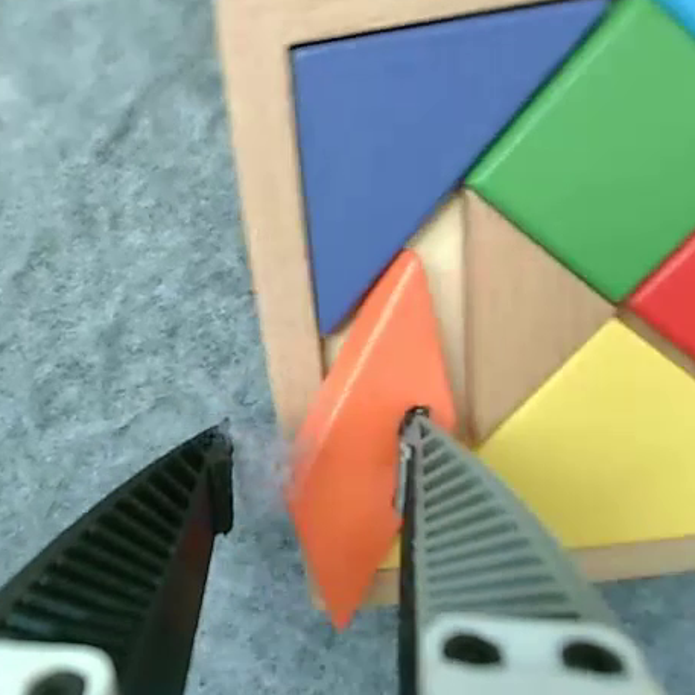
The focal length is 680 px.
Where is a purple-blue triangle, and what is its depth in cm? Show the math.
Location: (409, 123)
Edges: (321, 42), (468, 168)
Size in pixels = √((468 − 321)² + (168 − 42)²) = 194 px
Physical size ≈ 3.0 cm
Distance from the camera = focal length × physical size ÷ size in pixels = 680 × 3.0 ÷ 194 = 10.5 cm
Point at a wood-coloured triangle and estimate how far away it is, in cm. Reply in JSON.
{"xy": [528, 318], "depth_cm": 11.9}
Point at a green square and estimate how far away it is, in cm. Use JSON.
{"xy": [619, 145], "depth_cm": 10.5}
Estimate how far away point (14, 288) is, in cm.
12.4
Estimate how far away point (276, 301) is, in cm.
12.0
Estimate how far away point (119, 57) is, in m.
0.108
